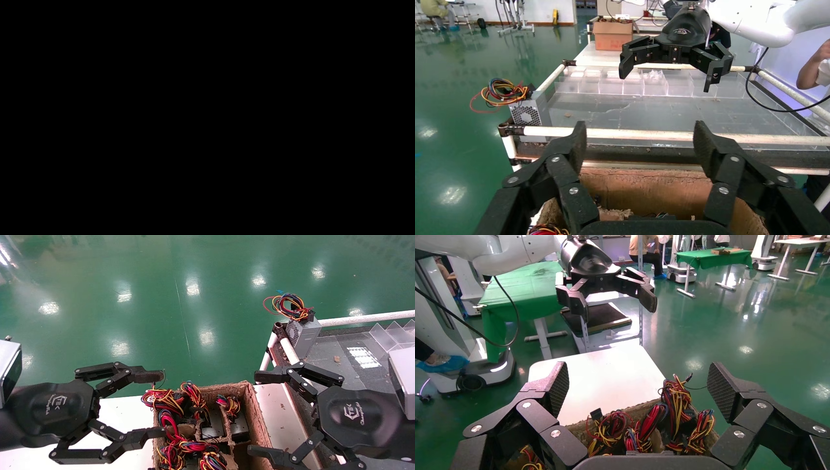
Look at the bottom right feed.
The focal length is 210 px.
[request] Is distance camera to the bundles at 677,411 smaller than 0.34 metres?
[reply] no
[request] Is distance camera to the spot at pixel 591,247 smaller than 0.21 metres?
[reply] no
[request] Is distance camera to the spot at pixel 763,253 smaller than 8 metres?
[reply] yes
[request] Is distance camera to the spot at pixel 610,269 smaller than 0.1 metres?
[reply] no
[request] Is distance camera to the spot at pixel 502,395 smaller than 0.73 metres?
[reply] no
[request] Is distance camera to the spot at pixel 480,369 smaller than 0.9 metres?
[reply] no
